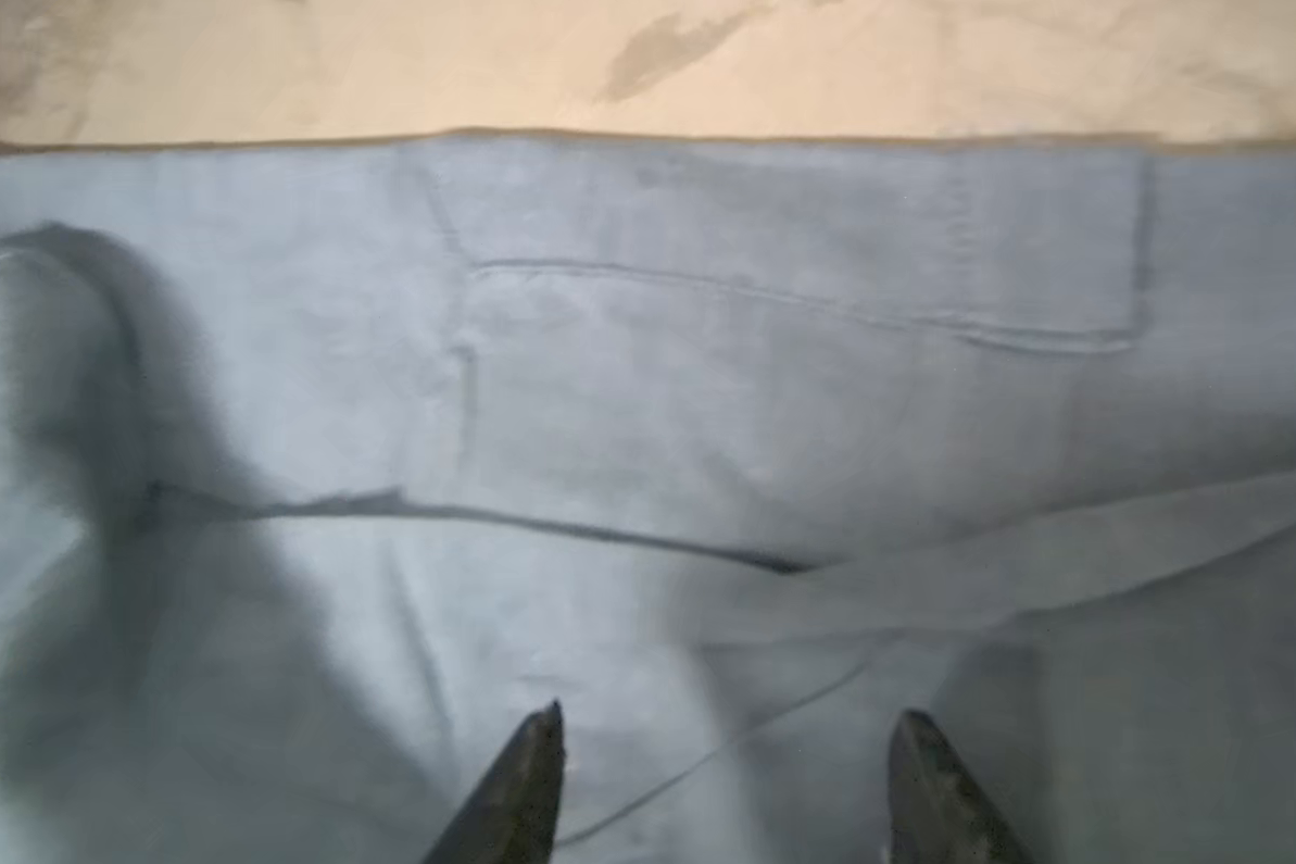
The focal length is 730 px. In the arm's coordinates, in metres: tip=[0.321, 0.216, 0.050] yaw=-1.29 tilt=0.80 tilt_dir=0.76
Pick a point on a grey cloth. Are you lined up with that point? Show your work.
Grey cloth: at (1262, 475)
Where the gripper would land if it went straight down: (780, 724)
Gap right in the image: about 0.068 m
Gap up in the image: about 0.033 m
Image right, in the arm's axes = (cos(yaw), sin(yaw)) = (cos(-1.29), sin(-1.29)) = (0.277, -0.961)
Image up, in the arm's axes = (-sin(yaw), cos(yaw)) = (0.961, 0.277)
Move = gap right * image right + gap up * image up = 0.068 * (0.277, -0.961) + 0.033 * (0.961, 0.277) = (0.051, -0.056) m
New position = tip + move = (0.321, 0.216) + (0.051, -0.056) = (0.372, 0.160) m
Length of the move = sqrt(0.051^2 + (-0.056)^2) = 0.076 m
Lined up (within 0.02 m)? 0.076 >= 0.02, so no
